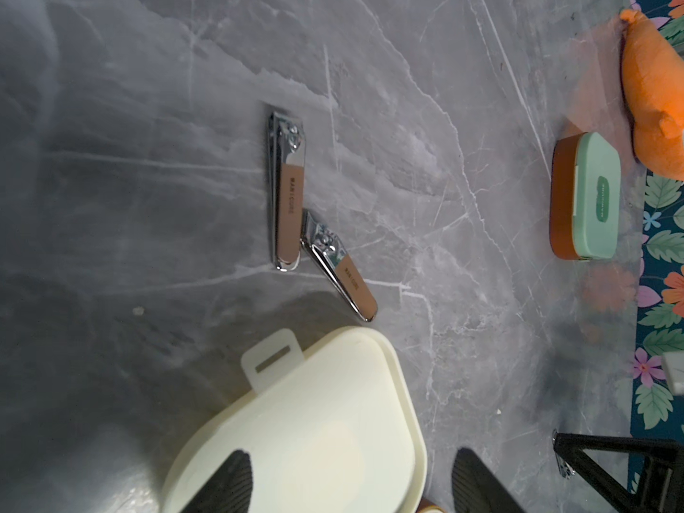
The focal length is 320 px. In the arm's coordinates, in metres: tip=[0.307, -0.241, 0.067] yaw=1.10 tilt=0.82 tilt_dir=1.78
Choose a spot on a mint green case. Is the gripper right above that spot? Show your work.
Mint green case: at (595, 195)
Going straight down, the gripper lands at: (288, 418)
Gap right in the picture ≈ 0.305 m
Gap up in the picture ≈ 0.129 m
Picture right, in the arm's axes = (cos(yaw), sin(yaw)) = (cos(1.10), sin(1.10)) = (0.454, 0.891)
Picture up, in the arm's axes = (-sin(yaw), cos(yaw)) = (-0.891, 0.454)
Move = gap right × picture right + gap up × picture up = 0.305 × (0.454, 0.891) + 0.129 × (-0.891, 0.454) = (0.024, 0.330) m
Goal = tip + move = (0.307, -0.241) + (0.024, 0.330) = (0.331, 0.089) m
Distance to move = √(0.024² + 0.330²) = 0.331 m
Lined up (within 0.02 m)? 0.331 ≥ 0.02, so no
